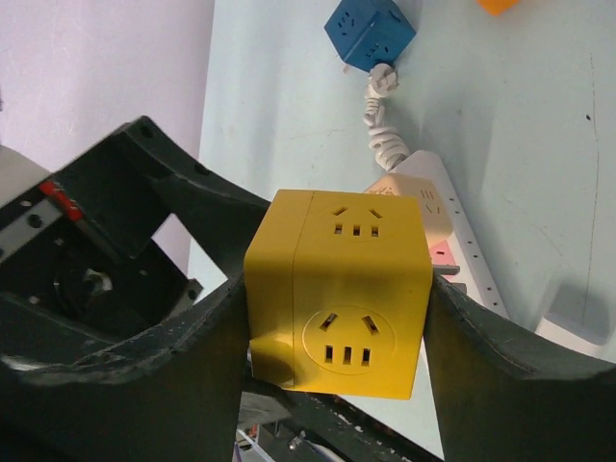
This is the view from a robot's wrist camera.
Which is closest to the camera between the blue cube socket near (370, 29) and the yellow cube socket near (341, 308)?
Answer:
The yellow cube socket.
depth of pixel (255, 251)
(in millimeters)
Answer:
131 mm.
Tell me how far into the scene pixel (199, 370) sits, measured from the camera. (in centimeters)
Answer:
9.6 cm.
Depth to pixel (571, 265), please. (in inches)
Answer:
11.6 in.
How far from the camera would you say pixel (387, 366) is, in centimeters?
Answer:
13.8 cm.
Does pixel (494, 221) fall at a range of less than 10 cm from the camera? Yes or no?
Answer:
No.
